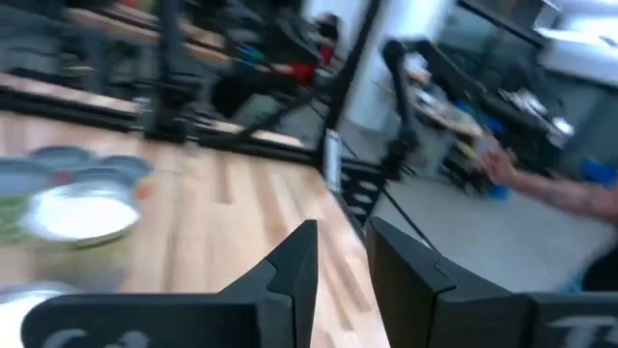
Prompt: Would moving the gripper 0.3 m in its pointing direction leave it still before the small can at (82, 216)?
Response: No.

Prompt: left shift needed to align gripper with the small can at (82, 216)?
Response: Yes.

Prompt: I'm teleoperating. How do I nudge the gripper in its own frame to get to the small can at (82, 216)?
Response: 0.178 m left / 0.049 m down / 0.106 m forward.

